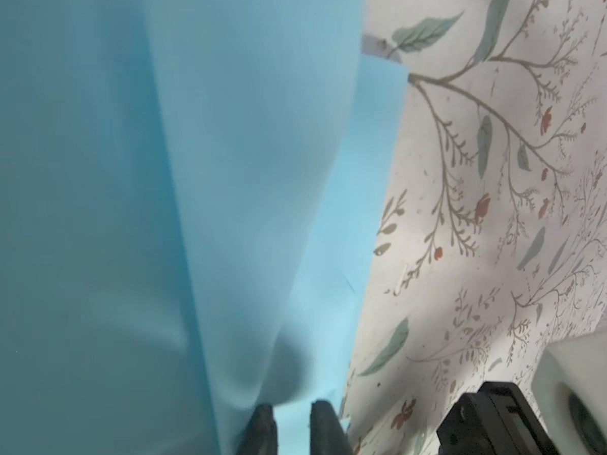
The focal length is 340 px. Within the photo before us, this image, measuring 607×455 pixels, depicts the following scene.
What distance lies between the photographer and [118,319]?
2.44 inches

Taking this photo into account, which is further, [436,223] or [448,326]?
[448,326]

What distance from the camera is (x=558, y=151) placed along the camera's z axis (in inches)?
7.10

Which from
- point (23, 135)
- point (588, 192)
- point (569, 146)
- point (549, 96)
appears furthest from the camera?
point (588, 192)

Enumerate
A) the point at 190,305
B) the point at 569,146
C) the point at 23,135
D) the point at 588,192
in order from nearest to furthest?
the point at 23,135, the point at 190,305, the point at 569,146, the point at 588,192

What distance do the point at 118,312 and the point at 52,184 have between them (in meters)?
0.024

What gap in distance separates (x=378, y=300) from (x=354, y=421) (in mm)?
50

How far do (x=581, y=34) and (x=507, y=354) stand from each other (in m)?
0.190

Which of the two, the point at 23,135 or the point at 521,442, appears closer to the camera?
the point at 23,135

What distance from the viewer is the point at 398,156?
0.323 ft

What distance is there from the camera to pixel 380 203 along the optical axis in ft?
0.326

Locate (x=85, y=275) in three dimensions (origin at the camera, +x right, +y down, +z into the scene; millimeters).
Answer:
(-36, 7, 56)

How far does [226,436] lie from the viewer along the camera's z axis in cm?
8.8

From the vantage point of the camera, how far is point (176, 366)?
7.3 cm

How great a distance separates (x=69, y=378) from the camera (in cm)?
6.0

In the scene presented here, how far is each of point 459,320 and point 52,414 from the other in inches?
6.36

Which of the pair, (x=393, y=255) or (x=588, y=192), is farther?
(x=588, y=192)

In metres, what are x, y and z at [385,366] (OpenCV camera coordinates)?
(0.032, 0.051, 0.134)

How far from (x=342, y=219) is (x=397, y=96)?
0.033 metres

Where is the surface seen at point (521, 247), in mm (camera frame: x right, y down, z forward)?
(120, 10, 191)

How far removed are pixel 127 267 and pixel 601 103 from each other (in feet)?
0.847

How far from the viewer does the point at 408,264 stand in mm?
120

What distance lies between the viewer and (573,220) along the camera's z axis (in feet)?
0.797
